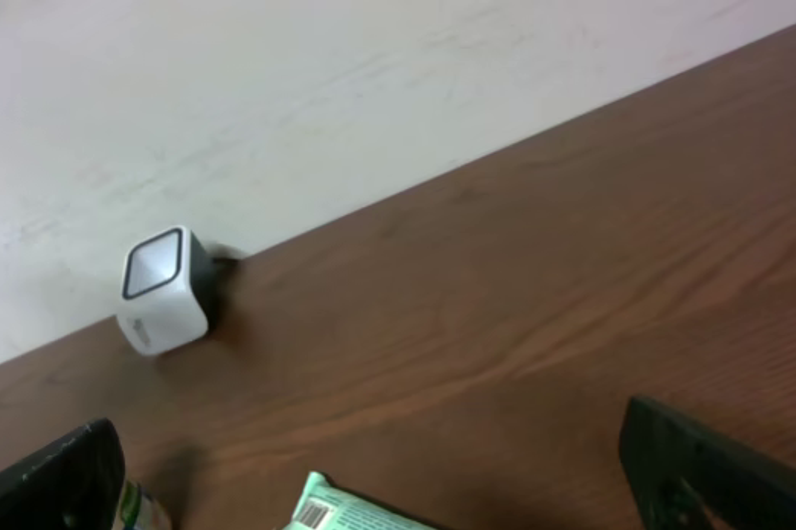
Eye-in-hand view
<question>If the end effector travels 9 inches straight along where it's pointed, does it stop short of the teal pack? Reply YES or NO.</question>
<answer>NO.</answer>
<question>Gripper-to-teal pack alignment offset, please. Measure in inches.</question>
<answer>Left 0.4 inches, down 5.8 inches.</answer>
